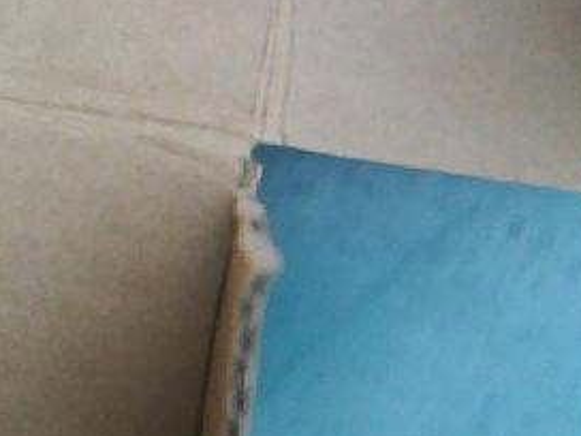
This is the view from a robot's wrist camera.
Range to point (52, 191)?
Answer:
7.3 inches
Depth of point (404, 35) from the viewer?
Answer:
7.7 inches
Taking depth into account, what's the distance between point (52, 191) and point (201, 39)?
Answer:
1.5 inches
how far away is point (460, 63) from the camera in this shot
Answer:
7.8 inches
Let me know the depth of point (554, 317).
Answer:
8.1 inches
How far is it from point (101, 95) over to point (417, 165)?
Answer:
2.3 inches
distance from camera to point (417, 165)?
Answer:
7.8 inches
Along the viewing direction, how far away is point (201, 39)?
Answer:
7.5 inches
